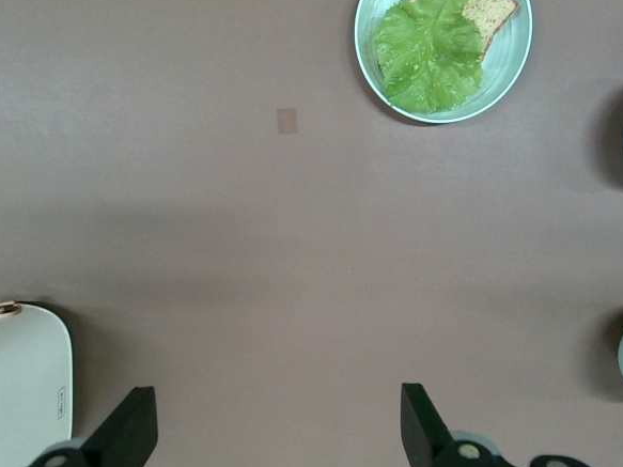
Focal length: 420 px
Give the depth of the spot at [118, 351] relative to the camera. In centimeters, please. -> 54.6 cm, roughly.
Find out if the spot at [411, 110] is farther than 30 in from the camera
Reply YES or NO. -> NO
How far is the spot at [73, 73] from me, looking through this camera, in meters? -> About 0.488 m from the camera.
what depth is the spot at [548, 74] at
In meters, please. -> Its depth is about 0.490 m.
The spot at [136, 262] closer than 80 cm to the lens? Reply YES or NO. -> YES
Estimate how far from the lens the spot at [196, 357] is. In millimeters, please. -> About 548 mm from the camera.
